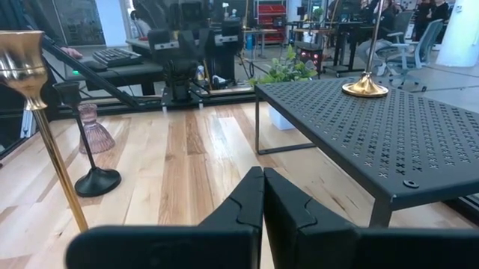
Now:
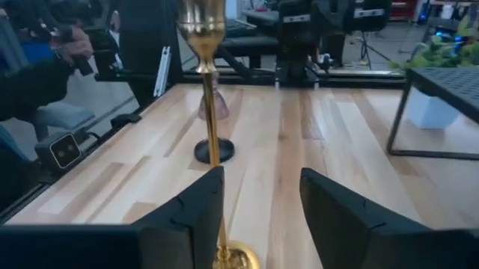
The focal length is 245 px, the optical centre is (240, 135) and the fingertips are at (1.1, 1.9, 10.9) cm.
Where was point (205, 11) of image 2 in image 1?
[20, 59]
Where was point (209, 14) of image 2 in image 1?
[25, 61]
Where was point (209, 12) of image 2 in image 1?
[24, 60]
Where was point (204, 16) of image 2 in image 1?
[20, 63]
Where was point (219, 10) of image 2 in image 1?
[35, 58]
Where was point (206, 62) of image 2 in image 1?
[34, 100]
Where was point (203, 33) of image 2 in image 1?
[21, 77]
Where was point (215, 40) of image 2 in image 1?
[37, 82]
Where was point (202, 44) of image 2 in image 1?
[25, 86]
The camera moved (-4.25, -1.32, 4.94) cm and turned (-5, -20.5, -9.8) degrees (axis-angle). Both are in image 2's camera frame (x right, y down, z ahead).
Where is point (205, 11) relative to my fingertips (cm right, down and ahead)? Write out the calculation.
Same point in image 1: (20, 59)
Lens distortion: small
Without the rotation = (20, 59) rotated by (5, 20.5, 9.8) degrees = (153, 29)
Disparity in x = 153 - 205 = -52 px
Pixels from centre = 153 - 240 = -87 px
Depth = (focal length · move right - pixels from centre · move ahead) / disparity = (245 · (-4.25) - (-87) · 4.94) / (-52) = (-1041.25 - (-429.78)) / (-52) = -611.47 / (-52) = 11.8 cm
Right of the camera = (x - centre x) · depth / focal length = (205 - 240) · 11.8 / 245 = -1.7 cm
Down from the camera = (y - centre y) · depth / focal length = (11 - 135) · 11.8 / 245 = -6.0 cm
Offset = (right, down, depth) - fingertips = (-1.7, -6.0, 11.8) - (1.1, 1.9, 10.9) = (-2.8, -7.9, 0.9) cm
Would the fingertips close on that exact spot? no
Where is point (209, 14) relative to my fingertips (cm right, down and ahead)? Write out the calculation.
Same point in image 1: (25, 61)
Lens distortion: small
Without the rotation = (25, 61) rotated by (5, 20.5, 9.8) degrees = (156, 30)
Disparity in x = 156 - 209 = -53 px
Pixels from centre = 156 - 240 = -84 px
Depth = (focal length · move right - pixels from centre · move ahead) / disparity = (245 · (-4.25) - (-84) · 4.94) / (-53) = (-1041.25 - (-414.96)) / (-53) = -626.29 / (-53) = 11.8 cm
Right of the camera = (x - centre x) · depth / focal length = (209 - 240) · 11.8 / 245 = -1.5 cm
Down from the camera = (y - centre y) · depth / focal length = (14 - 135) · 11.8 / 245 = -5.8 cm
Offset = (right, down, depth) - fingertips = (-1.5, -5.8, 11.8) - (1.1, 1.9, 10.9) = (-2.6, -7.7, 0.9) cm
Would the fingertips close on that exact spot? no
